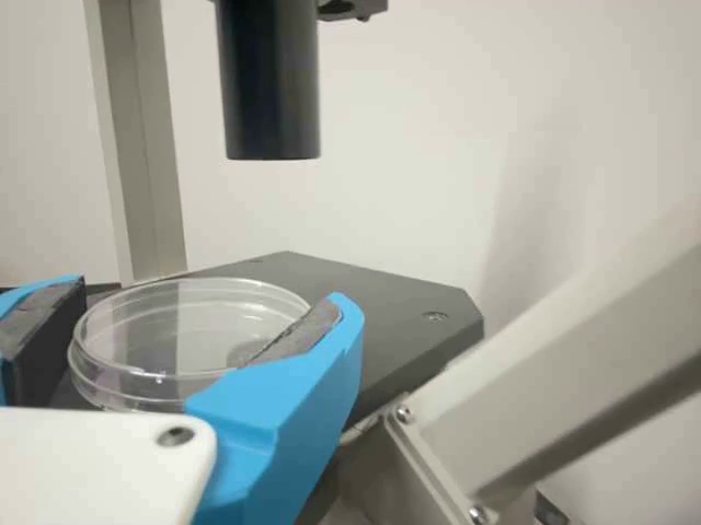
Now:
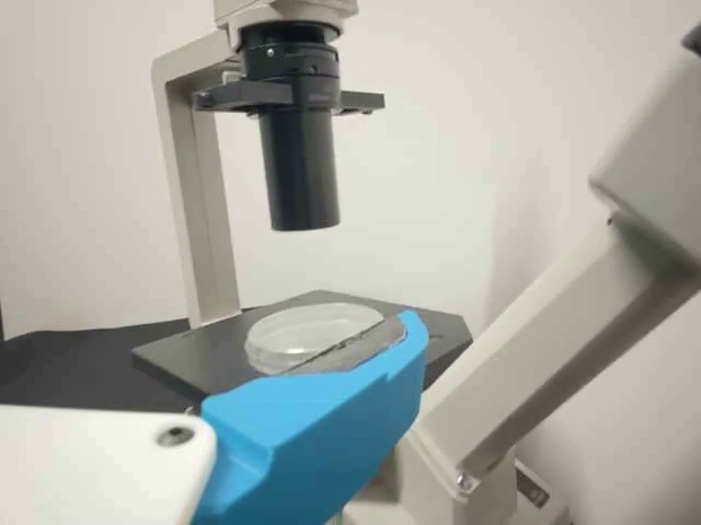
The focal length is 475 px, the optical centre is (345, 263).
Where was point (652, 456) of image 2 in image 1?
[666, 460]
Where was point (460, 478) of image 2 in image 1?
[474, 511]
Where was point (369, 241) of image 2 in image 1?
[349, 196]
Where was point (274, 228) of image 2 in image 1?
[230, 156]
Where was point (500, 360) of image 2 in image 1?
[549, 355]
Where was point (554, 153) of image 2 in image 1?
[580, 98]
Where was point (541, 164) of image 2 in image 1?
[563, 111]
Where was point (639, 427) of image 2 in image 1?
[654, 426]
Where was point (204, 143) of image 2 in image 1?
[146, 49]
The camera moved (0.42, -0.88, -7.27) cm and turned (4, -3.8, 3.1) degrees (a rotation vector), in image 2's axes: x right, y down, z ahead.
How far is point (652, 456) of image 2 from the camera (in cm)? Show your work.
In image 1: (666, 460)
Lens distortion: small
Corrected for the turn = (666, 460) rotated by (-4, 3.8, -3.1) degrees = (738, 491)
Disparity in x = 738 - 652 = 86 px
Pixels from centre = 738 - 345 = 393 px
Depth = (focal length * move right - pixels from centre * move ahead) / disparity = (475 * 0.42 - 393 * (-7.27)) / 86 = (199.5 - (-2857.11)) / 86 = 3056.61 / 86 = 35.5 cm
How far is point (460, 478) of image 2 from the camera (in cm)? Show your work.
In image 1: (474, 511)
Lens distortion: small
Corrected for the turn = (474, 511) rotated by (-4, 3.8, -3.1) degrees = (530, 552)
Disparity in y = 552 - 478 = 74 px
Pixels from centre = 552 - 263 = 289 px
Depth = (focal length * move down - pixels from centre * move ahead) / disparity = (475 * (-0.88) - 289 * (-7.27)) / 74 = (-418 - (-2101.03)) / 74 = 1683.03 / 74 = 22.7 cm
